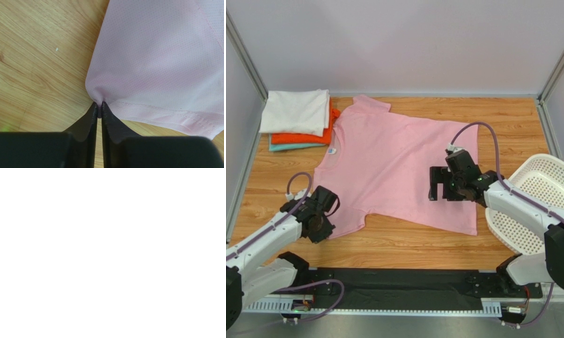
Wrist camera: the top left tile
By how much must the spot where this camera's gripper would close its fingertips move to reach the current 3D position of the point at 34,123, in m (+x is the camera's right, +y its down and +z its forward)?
(-0.070, 0.022, 0.006)

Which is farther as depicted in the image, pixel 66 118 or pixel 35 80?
pixel 66 118

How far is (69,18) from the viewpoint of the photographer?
0.359 feet

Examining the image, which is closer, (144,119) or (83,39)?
(83,39)

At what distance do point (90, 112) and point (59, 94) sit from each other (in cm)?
4.8

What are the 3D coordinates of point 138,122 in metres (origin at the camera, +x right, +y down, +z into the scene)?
(0.030, 0.043, 0.172)

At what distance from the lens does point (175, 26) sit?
0.12m

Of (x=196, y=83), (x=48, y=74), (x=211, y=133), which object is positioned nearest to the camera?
(x=48, y=74)

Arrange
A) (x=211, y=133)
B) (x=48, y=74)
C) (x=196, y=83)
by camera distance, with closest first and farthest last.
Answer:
(x=48, y=74) < (x=196, y=83) < (x=211, y=133)

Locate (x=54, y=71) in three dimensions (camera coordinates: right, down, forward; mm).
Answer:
(-50, -11, 129)

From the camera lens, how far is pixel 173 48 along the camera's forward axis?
0.13 meters

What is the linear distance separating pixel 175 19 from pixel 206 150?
110 mm

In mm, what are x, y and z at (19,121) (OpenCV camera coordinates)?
(-97, 39, 151)

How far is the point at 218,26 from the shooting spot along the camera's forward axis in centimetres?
12.6

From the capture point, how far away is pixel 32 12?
0.10m

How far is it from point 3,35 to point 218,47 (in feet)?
0.57

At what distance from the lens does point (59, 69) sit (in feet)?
0.42

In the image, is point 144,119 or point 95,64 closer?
point 95,64

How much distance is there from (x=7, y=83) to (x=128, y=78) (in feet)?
0.36

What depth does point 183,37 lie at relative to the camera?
0.413 feet

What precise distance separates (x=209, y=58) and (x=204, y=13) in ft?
0.13

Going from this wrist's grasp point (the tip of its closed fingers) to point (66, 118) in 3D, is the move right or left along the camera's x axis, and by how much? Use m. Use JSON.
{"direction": "left", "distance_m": 0.036}

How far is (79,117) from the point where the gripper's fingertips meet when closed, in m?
0.03

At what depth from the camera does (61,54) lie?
122mm

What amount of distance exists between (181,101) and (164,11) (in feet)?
0.30

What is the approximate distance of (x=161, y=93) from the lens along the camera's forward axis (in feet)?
0.49

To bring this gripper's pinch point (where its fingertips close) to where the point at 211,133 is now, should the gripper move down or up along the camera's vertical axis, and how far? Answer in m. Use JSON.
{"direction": "down", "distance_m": 0.037}
